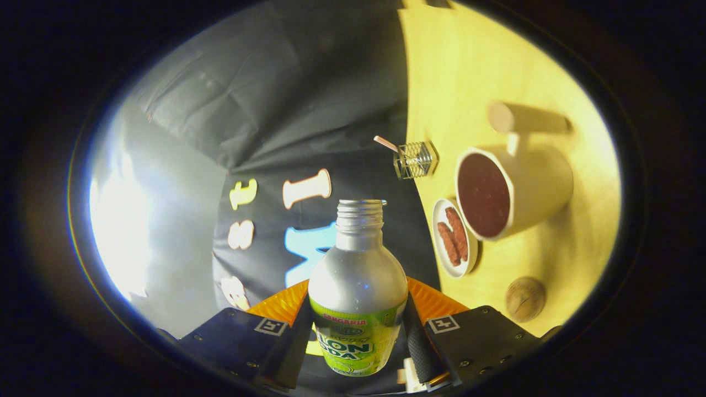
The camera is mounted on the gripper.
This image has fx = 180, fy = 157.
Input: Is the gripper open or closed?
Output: The gripper is partly open, with its jaws on either side of the bottle.
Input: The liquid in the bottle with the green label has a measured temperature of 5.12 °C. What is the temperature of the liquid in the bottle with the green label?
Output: 5.12 °C
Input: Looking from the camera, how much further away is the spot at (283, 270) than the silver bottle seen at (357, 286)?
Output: by 0.597 m
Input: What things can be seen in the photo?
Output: There is a silver bottle with a green label, a large pale container with a dark red inside, a white dish with reddish-brown pieces, a small wire basket, a round wooden-looking object and several coloured letter-like shapes.
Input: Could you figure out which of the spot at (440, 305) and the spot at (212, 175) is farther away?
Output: Probably the spot at (212, 175).
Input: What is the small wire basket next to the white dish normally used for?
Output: It is normally used for holding small items or food.
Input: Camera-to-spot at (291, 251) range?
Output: 0.717 m, roughly.
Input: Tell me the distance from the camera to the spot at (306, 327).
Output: I'd say 0.085 m.
